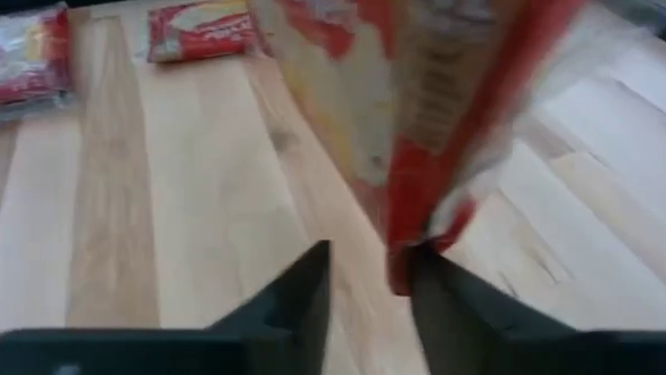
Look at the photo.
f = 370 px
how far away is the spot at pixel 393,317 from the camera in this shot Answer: 18.9 cm.
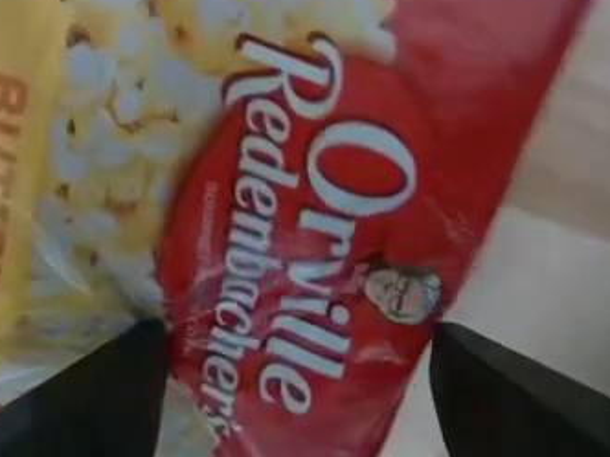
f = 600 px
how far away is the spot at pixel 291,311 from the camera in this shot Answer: 9.0 cm.
